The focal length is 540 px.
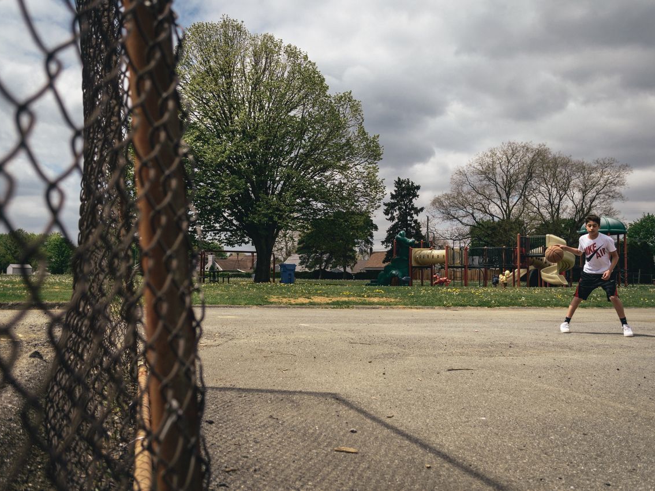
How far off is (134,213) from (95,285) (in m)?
0.59

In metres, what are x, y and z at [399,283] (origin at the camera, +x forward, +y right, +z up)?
(30.82, 4.07, -2.13)

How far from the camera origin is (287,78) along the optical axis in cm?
3327

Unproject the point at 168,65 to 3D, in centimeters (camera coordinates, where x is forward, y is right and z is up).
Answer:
(135, -39, 44)

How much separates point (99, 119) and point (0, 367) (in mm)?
1885

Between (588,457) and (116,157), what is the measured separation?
2.88 meters

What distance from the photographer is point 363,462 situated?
114 inches

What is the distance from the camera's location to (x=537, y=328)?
885 centimetres

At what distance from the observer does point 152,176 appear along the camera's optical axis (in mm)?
1307

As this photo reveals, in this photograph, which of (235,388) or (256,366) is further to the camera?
(256,366)

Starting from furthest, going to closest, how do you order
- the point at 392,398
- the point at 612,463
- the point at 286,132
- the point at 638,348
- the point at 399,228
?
the point at 399,228 → the point at 286,132 → the point at 638,348 → the point at 392,398 → the point at 612,463

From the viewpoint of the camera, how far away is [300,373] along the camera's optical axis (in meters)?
5.00

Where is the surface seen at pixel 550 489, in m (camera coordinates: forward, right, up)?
(2.60, 1.08, -1.18)

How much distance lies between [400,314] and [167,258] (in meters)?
10.7

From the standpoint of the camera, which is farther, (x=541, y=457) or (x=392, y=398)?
(x=392, y=398)

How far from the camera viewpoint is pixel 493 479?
2715 mm

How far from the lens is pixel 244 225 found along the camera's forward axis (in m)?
34.2

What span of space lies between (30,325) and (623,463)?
7531mm

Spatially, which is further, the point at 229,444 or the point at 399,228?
the point at 399,228

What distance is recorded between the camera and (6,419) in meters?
2.80

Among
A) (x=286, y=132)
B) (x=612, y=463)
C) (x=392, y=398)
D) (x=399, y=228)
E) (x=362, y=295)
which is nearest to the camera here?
(x=612, y=463)

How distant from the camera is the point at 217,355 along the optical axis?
5.90m

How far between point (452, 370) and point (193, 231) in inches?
167
